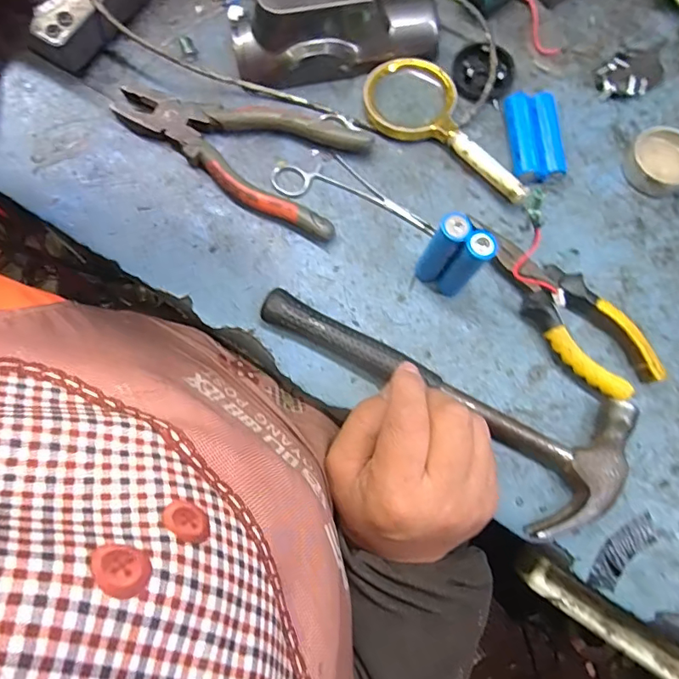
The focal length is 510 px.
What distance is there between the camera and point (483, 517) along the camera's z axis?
28.0cm

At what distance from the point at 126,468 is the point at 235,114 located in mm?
293

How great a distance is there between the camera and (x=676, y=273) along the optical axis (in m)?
0.357

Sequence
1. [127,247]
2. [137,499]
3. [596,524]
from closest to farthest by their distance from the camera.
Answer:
[137,499], [596,524], [127,247]

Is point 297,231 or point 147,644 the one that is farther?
point 297,231

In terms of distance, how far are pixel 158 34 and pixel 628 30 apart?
15.20 inches

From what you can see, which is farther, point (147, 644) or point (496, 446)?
point (496, 446)

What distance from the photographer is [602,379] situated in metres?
0.326

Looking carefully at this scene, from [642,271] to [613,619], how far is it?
0.237 meters

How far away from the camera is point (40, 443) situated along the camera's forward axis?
0.167 metres

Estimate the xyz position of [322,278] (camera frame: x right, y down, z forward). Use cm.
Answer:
(-1.2, -4.4, 36.0)

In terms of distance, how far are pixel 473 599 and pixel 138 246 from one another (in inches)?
12.81

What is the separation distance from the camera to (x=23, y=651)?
11.4cm

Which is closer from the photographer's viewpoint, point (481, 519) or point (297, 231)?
point (481, 519)

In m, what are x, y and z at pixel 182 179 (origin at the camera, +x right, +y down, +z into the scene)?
(-0.118, -0.120, 0.379)

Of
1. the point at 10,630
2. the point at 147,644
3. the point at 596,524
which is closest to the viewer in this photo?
the point at 10,630

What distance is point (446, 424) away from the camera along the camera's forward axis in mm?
266

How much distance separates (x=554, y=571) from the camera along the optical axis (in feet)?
1.122

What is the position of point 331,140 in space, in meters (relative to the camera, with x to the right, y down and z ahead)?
(-0.006, -0.148, 0.374)

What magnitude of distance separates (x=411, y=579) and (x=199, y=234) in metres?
0.269

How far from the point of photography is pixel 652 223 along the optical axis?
1.201 feet

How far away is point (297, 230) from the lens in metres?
0.367

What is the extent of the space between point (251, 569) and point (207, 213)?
10.57 inches
